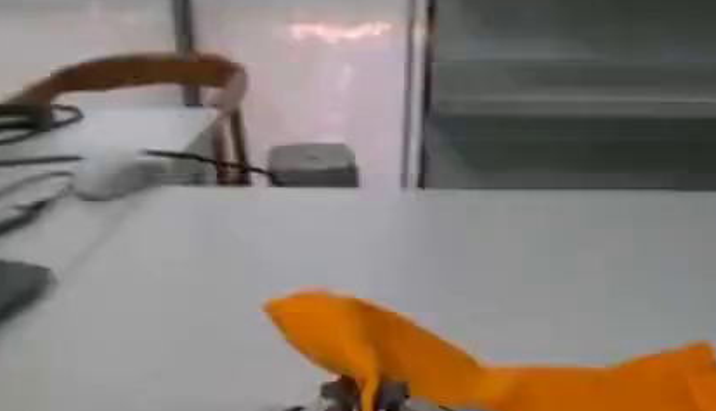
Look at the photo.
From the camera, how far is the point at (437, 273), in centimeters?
45.2
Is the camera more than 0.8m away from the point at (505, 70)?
Yep.
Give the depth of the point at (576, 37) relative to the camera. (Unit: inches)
61.3
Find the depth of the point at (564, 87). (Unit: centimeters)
135.4
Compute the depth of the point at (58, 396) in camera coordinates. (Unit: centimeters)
31.4
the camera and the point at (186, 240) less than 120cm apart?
Yep.
